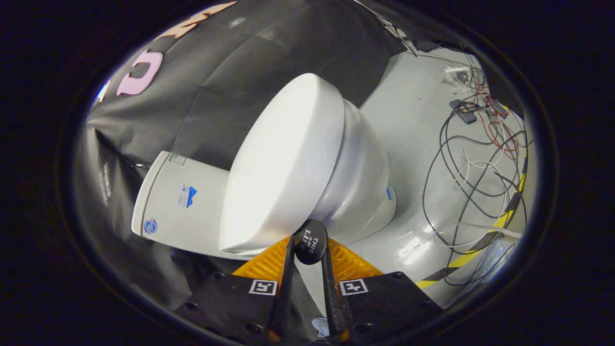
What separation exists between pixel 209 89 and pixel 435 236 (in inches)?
32.36

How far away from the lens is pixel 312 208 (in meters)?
0.124

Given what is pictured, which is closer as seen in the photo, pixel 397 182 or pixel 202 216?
pixel 202 216

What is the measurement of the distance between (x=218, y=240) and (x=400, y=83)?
88.3 cm

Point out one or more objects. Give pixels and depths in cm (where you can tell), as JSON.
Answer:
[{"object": "floor", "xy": [413, 125], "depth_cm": 40.7}, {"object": "tank", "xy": [180, 201], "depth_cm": 25.8}, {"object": "bowl", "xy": [360, 182]}, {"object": "toilet lid", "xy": [283, 163]}]

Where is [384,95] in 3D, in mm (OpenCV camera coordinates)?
(311, -412, 530)

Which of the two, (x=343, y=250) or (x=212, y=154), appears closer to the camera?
(x=343, y=250)

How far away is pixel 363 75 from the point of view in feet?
1.581

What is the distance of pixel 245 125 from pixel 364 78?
51.7 centimetres

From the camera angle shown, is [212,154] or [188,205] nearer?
[188,205]

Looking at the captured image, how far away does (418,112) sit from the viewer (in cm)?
39.5

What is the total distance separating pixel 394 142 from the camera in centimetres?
45.5

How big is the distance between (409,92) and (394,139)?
264 millimetres

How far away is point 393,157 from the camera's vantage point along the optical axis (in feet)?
1.460

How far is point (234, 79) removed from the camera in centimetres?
36.4

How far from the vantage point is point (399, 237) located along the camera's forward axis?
1.150 ft

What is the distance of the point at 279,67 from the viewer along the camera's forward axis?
15.00 inches

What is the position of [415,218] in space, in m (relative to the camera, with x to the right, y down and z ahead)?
(0.274, 0.119, 0.335)
